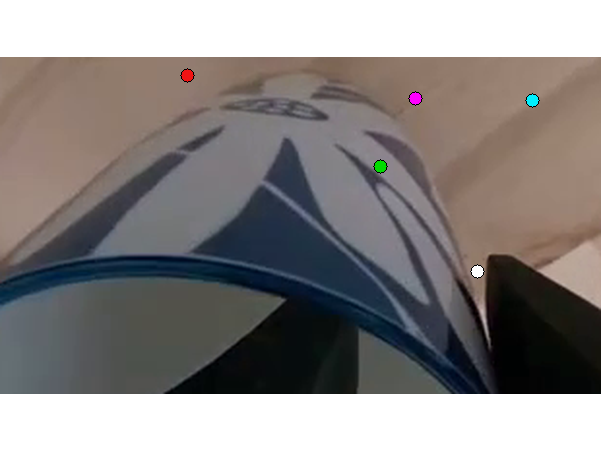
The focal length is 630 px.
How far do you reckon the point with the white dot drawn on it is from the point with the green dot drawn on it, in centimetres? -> 8.7 cm
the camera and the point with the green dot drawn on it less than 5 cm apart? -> no
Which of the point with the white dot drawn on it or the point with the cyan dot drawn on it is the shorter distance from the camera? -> the point with the cyan dot drawn on it
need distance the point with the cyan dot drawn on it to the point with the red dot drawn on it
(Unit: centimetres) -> 9.3 cm
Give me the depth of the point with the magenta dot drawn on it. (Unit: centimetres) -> 16.3 cm
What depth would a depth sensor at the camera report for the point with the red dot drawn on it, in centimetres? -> 17.0 cm
